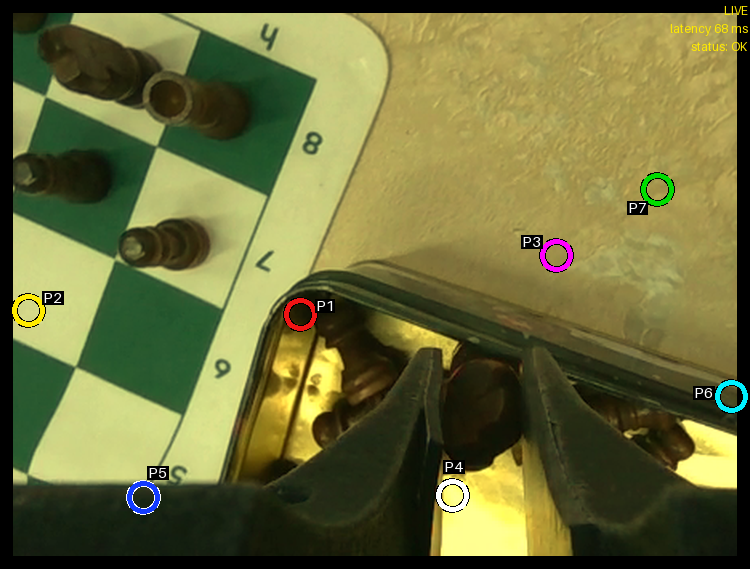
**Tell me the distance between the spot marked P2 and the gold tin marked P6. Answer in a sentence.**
The distance separating the spot marked P2 and the gold tin marked P6 is roughly 208 mm.

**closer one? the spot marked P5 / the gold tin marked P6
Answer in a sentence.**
Comparing the spot marked P5 and the gold tin marked P6, the smaller distance from the camera belongs to the spot marked P5.

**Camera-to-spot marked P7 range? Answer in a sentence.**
Relative to the camera, the spot marked P7 sits at a depth of 189 mm.

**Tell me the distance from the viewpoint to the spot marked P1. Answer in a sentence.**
The spot marked P1 has a depth from the camera of 171 mm.

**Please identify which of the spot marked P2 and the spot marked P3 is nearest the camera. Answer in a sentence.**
Looking at the spot marked P2 and the spot marked P3, what sits nearer the lens is the spot marked P3.

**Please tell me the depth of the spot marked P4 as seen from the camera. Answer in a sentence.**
The depth of the spot marked P4 is 211 mm.

